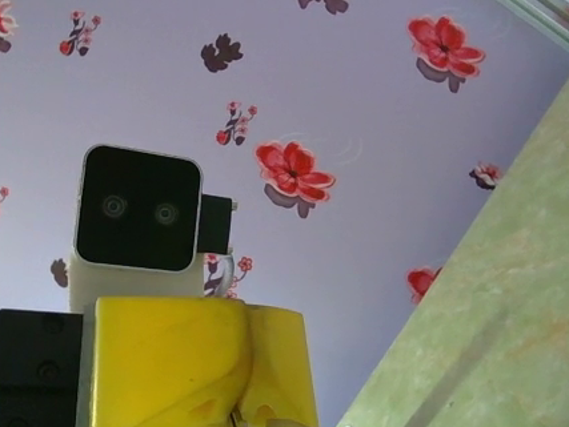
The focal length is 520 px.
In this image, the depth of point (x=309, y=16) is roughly 73.8 cm.
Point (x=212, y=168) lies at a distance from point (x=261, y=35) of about 19.6 cm.
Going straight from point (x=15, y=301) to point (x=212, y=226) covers 60.8 cm.
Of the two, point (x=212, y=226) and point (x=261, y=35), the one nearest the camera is point (x=212, y=226).
